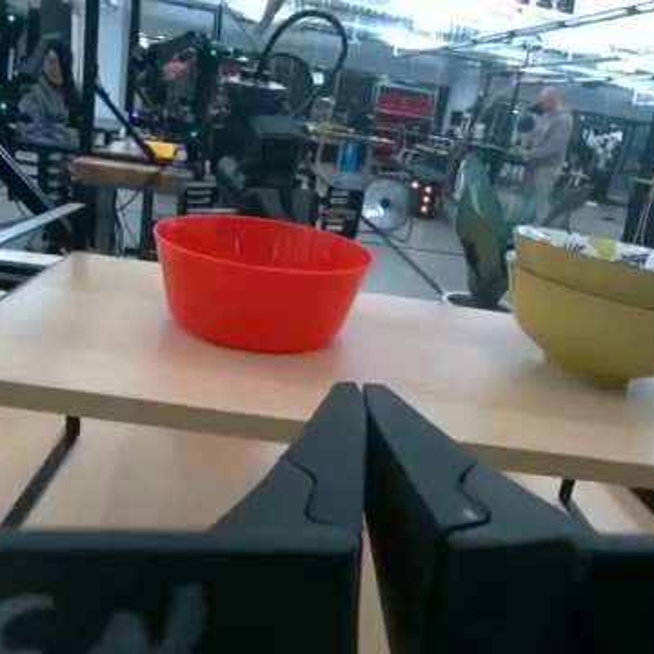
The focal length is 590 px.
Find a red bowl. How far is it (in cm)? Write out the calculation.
Pixel: (260, 273)
Edges: (162, 272), (355, 296)
Size in the image = √((355 - 162)² + (296 - 272)²) = 194 px
True size ≈ 9.9 cm
Distance from the camera = focal length × true size / size in the image = 590 × 9.9 / 194 = 30.1 cm
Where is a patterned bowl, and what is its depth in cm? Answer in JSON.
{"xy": [636, 275], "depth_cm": 27.6}
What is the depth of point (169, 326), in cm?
31.5
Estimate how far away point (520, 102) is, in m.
3.87
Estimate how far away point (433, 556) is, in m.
0.06
